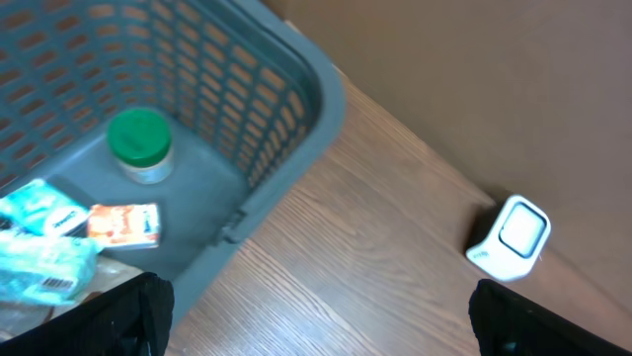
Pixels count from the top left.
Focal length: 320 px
(1) From this vantage point, how far off is the point at column 50, row 326 in millimeters?
Solution: 62
(2) How far would I have to move to get from the point at column 515, row 277 to the point at column 92, row 114 in a straight line in millimeters?
Solution: 694
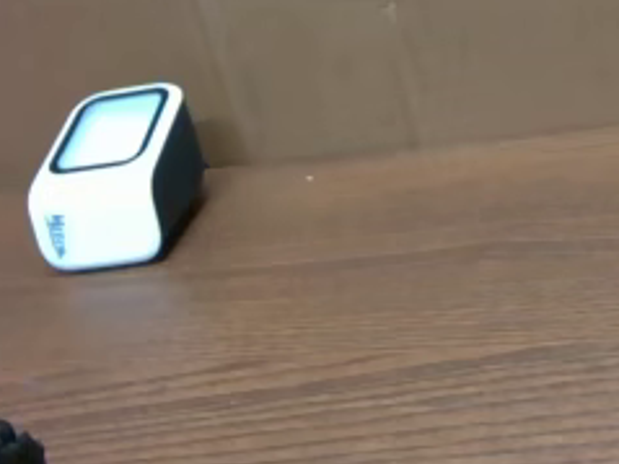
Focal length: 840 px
(3) From this vantage point, how far off is the point at column 363, row 27 in millimeters?
Solution: 626
(4) How far would I have to move to get from the point at column 457, row 221 to the point at column 451, row 159 in a straight line in millimeters?
Solution: 100
